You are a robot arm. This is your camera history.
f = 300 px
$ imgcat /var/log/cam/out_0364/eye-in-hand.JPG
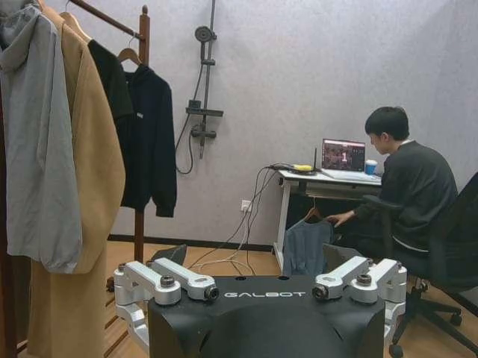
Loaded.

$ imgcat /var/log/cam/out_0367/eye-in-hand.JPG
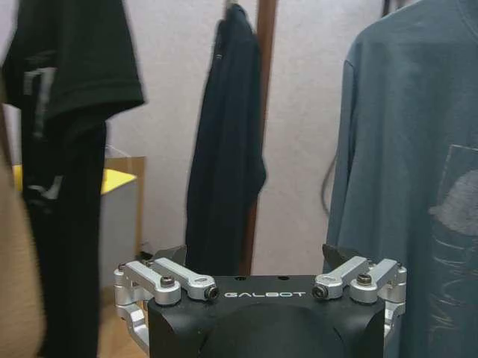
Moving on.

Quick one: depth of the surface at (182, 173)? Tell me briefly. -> Looks like 1.58 m.
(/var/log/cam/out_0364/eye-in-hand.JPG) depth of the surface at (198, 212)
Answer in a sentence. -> The surface at (198, 212) sits about 2.44 m away.
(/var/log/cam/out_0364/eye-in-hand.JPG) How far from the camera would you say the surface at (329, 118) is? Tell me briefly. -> Close to 2.34 m.
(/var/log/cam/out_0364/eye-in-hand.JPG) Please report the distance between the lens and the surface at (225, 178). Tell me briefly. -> Maybe 2.39 m.
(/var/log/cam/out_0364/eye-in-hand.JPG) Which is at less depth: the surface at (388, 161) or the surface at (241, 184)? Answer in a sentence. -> The nearer one is the surface at (388, 161).
